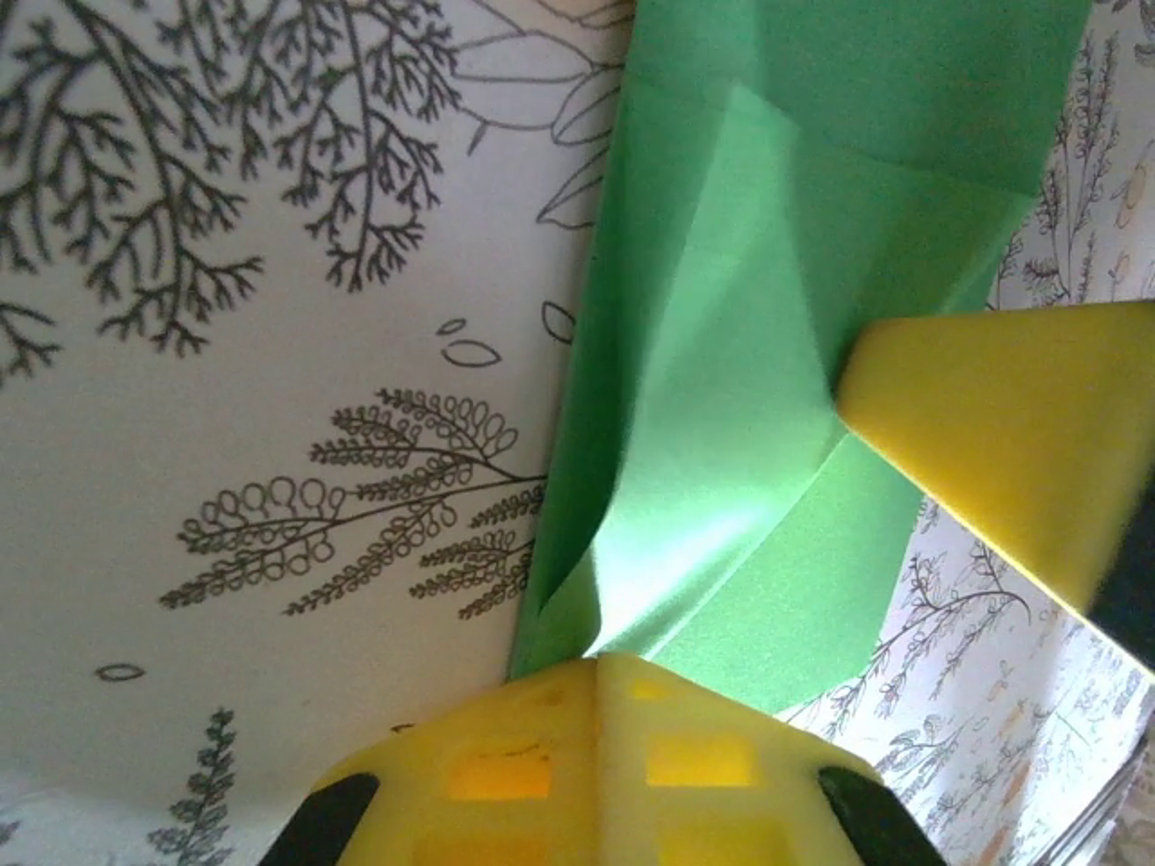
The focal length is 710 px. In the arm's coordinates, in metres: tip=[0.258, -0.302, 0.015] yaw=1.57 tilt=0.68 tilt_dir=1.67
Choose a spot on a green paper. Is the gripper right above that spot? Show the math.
Green paper: pixel (823, 163)
Where the gripper would land: (590, 685)
Offset right in the image ≈ 0.035 m
Offset up in the image ≈ 0.065 m
Image right, in the arm's axes = (cos(yaw), sin(yaw)) = (cos(1.57), sin(1.57)) = (0.001, 1.000)
Image up, in the arm's axes = (-sin(yaw), cos(yaw)) = (-1.000, 0.001)
Move = offset right · image right + offset up · image up = 0.035 · (0.001, 1.000) + 0.065 · (-1.000, 0.001) = (-0.065, 0.035) m
Target = tip + move = (0.258, -0.302) + (-0.065, 0.035) = (0.193, -0.267) m
Distance to move = √((-0.065)² + 0.035²) = 0.074 m
Lined up (within 0.02 m)? 0.074 ≥ 0.02, so no
